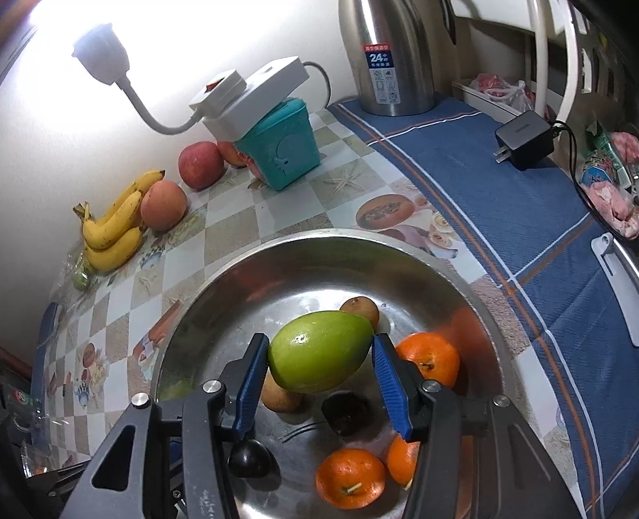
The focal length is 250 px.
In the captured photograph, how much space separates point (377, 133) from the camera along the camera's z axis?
29.2cm

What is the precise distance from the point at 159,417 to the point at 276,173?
0.805 feet

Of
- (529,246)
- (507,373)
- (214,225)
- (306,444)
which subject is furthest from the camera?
(214,225)

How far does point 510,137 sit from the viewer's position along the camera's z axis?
0.184 metres

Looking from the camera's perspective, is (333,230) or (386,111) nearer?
(333,230)

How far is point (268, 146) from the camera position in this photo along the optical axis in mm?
227

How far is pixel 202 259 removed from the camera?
0.245 m

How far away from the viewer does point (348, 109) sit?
1.199ft

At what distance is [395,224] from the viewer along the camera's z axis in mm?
199

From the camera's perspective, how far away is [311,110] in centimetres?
39.1

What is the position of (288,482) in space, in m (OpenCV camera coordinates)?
(-0.020, 0.141, 0.110)

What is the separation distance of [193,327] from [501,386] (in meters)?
0.208

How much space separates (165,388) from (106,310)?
9.18 inches

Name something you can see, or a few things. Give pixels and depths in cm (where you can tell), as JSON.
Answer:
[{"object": "lamp", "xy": [102, 53]}, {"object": "dark fruit", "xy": [347, 412], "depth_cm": 11.4}, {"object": "steel bowl", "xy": [320, 237], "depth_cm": 17.1}]

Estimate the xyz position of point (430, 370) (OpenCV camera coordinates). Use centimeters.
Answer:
(5.4, 5.3, 10.3)

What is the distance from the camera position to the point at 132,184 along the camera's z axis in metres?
0.311

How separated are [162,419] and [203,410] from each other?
1.8cm

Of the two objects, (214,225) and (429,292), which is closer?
(429,292)
